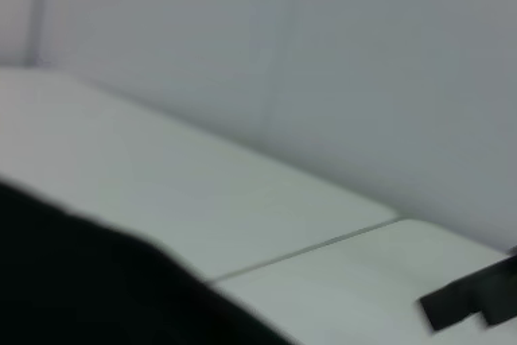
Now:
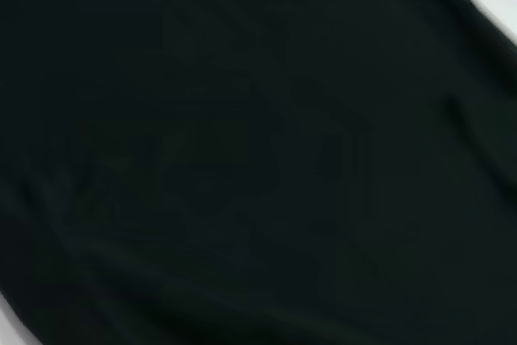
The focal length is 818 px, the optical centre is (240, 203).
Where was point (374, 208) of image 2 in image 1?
out of view
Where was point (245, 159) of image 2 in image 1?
out of view
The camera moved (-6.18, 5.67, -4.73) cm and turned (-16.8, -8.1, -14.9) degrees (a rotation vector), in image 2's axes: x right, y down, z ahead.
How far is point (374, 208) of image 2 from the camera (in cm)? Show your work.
In image 1: out of view, so can't triangulate
Estimated depth: about 38.7 cm
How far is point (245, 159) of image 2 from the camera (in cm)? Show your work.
In image 1: out of view, so can't triangulate
Estimated depth: about 37.5 cm
